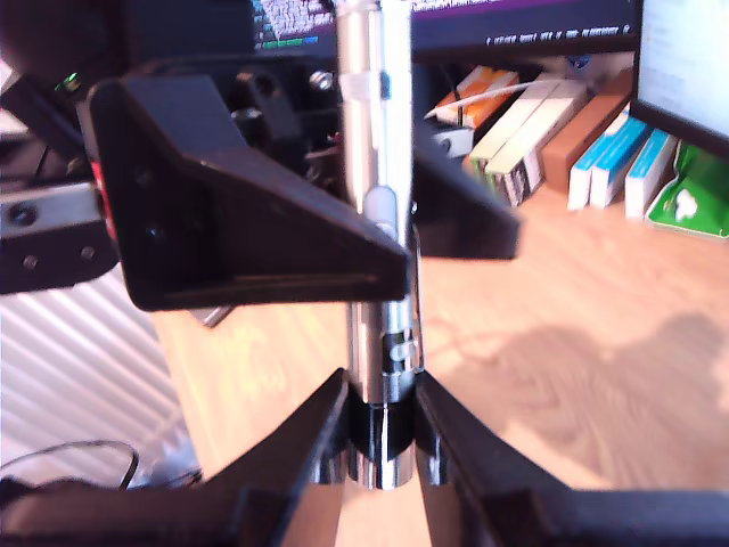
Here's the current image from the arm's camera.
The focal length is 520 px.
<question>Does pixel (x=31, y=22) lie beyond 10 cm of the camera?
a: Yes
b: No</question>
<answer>a</answer>
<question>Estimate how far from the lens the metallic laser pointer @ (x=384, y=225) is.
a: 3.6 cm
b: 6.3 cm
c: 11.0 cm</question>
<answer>c</answer>
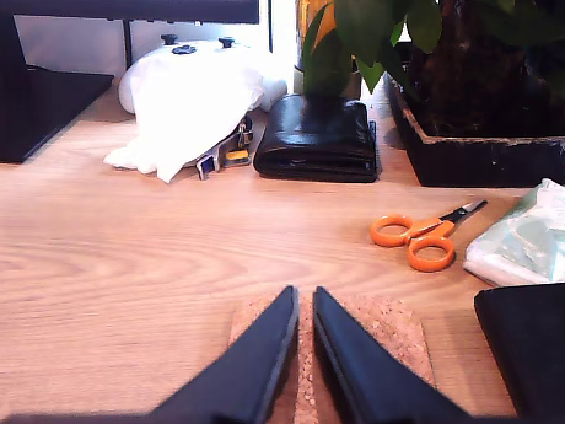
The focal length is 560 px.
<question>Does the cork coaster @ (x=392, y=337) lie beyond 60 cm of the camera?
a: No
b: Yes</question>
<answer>a</answer>
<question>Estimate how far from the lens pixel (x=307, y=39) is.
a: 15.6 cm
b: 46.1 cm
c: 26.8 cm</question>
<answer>b</answer>
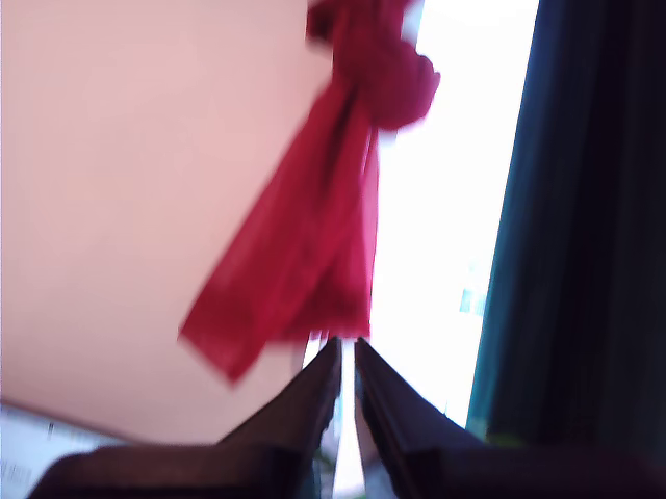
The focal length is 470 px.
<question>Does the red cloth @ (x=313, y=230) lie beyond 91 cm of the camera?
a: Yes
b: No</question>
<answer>b</answer>
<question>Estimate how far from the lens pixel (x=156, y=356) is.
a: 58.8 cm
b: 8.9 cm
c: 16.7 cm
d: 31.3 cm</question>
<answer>a</answer>
